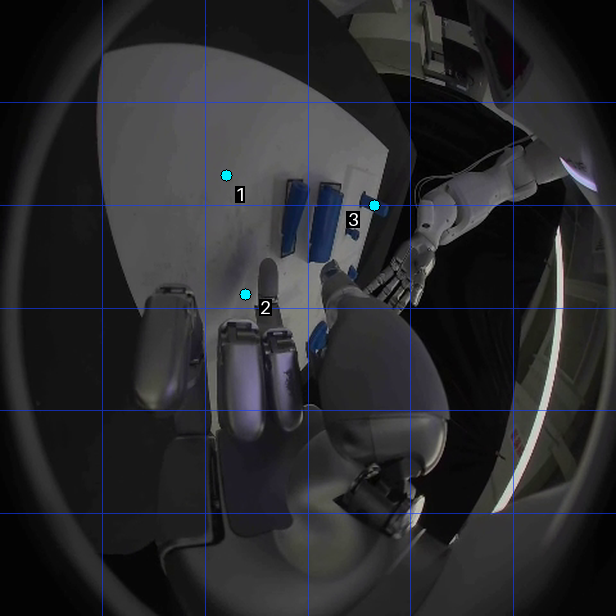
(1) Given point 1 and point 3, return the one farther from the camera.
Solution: point 3
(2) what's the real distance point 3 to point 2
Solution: 0.209 metres
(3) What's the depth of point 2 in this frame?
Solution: 0.148 metres
